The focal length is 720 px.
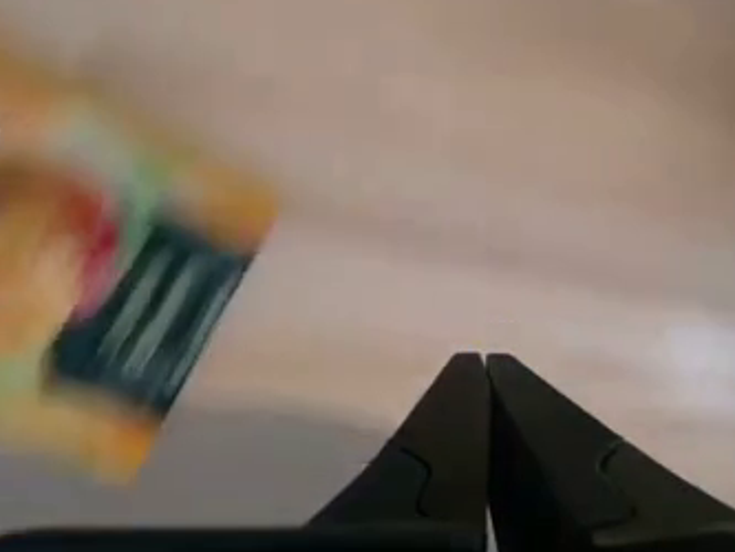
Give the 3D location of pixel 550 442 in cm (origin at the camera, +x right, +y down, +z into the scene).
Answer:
(1.9, 1.7, 7.4)

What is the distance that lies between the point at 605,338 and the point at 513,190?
72 millimetres

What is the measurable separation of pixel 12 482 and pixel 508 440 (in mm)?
111

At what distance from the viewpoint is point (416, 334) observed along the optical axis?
190 millimetres

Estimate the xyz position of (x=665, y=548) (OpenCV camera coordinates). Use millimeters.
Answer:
(21, 19, 48)

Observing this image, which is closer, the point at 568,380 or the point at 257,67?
the point at 257,67

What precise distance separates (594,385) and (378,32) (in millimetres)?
141

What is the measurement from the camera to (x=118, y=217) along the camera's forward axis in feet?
0.45

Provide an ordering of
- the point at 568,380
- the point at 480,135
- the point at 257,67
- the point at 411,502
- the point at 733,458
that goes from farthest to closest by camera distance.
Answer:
the point at 733,458, the point at 568,380, the point at 480,135, the point at 257,67, the point at 411,502

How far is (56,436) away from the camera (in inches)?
5.72

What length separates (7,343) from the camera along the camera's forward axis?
135mm

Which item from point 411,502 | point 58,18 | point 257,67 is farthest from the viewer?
point 257,67

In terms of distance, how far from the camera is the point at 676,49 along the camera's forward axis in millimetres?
210

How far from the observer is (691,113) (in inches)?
8.78

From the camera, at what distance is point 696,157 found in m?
0.23

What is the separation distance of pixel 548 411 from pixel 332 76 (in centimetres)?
9.9

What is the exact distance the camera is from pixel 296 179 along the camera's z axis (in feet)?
0.52

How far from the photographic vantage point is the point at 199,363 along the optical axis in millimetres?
160

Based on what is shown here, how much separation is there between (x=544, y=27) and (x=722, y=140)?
9.5 centimetres

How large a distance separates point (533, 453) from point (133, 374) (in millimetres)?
100

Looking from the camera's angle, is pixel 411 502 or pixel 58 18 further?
pixel 58 18

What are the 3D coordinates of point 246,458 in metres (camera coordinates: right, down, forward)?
(-0.029, 0.043, 0.173)
